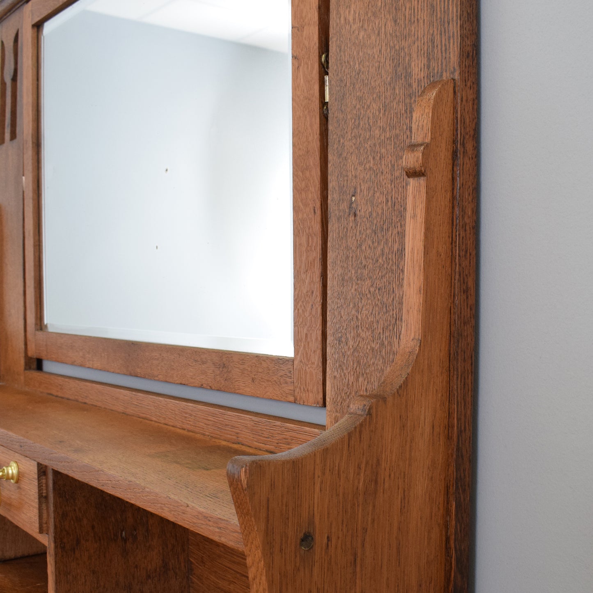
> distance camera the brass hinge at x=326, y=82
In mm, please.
768 mm
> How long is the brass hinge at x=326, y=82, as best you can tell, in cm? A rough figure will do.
5 cm
